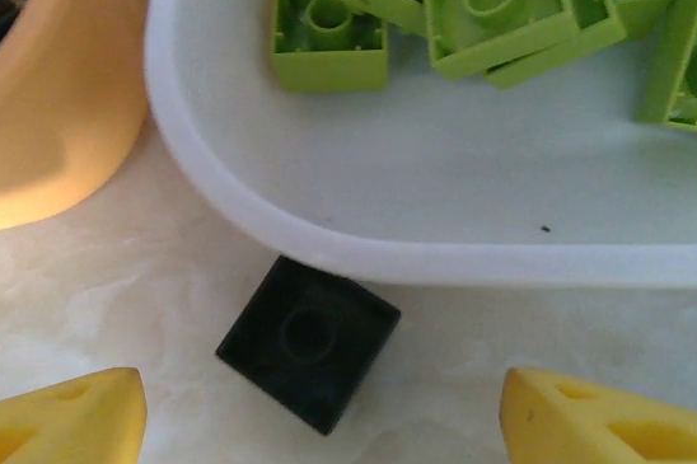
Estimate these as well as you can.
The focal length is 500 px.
Question: To blur out the part of the orange tray @ 38,129 for privacy, which half of the image should I blur, right or left?
1. left
2. right
Answer: 1.

Question: To group a napkin with the orange tray @ 38,129, which side of the photo, left or right, should it be placed on?
1. right
2. left
Answer: 2.

